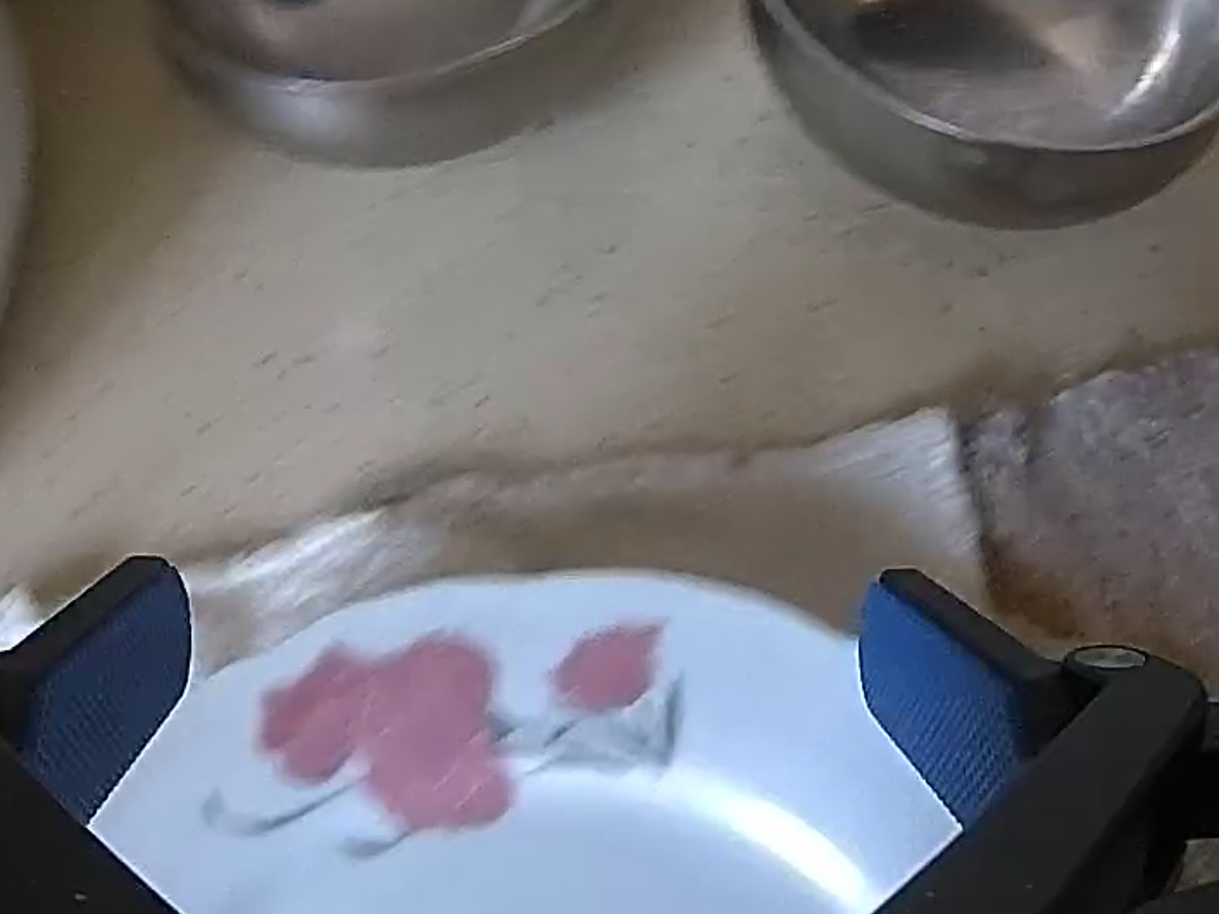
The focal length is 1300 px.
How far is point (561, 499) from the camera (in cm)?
23.3
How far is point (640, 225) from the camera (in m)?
0.28
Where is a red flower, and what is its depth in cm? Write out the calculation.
Location: (607, 669)
Endpoints: (550, 677), (654, 662)
Size in pixels = √((654 − 550)² + (677 − 662)²) = 105 px
Real size ≈ 1.6 cm
Depth = focal length × real size / size in pixels = 1300 × 1.6 / 105 = 19.8 cm
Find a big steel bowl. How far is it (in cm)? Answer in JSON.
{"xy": [1000, 23], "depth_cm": 27.8}
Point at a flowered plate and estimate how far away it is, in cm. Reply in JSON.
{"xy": [580, 754], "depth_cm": 19.1}
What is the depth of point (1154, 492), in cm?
22.3
